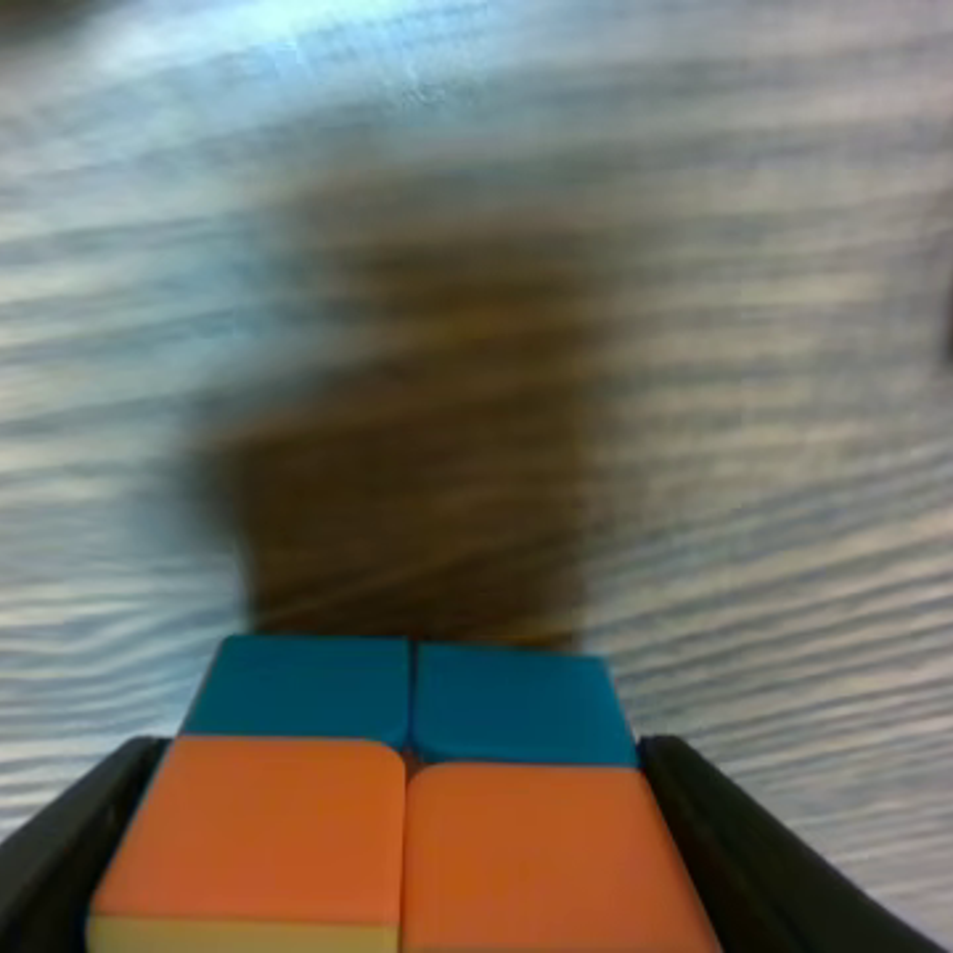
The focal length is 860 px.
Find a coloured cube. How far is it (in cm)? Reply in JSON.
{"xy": [512, 705], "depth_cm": 8.9}
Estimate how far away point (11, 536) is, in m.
0.120
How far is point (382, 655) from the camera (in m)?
0.097
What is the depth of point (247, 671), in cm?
9.4
